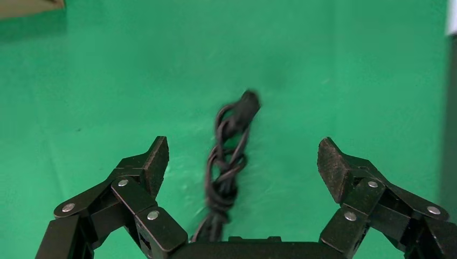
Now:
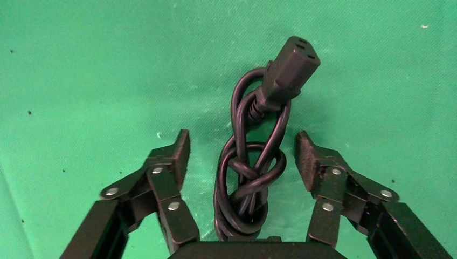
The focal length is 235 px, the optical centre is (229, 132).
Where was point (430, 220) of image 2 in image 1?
hidden
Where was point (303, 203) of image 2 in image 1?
[265, 213]
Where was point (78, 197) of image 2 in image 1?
hidden
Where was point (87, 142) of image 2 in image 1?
hidden
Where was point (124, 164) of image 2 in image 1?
hidden
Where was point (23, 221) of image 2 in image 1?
hidden
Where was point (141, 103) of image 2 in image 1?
hidden
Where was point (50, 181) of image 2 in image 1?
hidden
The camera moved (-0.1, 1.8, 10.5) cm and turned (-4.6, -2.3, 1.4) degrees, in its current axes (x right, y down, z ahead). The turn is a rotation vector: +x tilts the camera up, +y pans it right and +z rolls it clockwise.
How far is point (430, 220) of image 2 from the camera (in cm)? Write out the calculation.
Same point in image 1: hidden, so can't triangulate
Estimated depth ≈ 18.6 cm
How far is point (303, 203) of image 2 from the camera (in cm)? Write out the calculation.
Same point in image 1: (265, 213)
Lens distortion: small
Corrected for the turn = (265, 213) rotated by (4.6, 2.3, -1.4) degrees = (275, 192)
Parallax in x = 275 - 303 = -28 px
Pixels from centre = 275 - 229 = 46 px
Depth = (focal length × move right - pixels from centre × move ahead) / parallax = (235 × (-0.1) - 46 × 10.5) / (-28) = (-23.5 - 483) / (-28) = -506.5 / (-28) = 18.1 cm
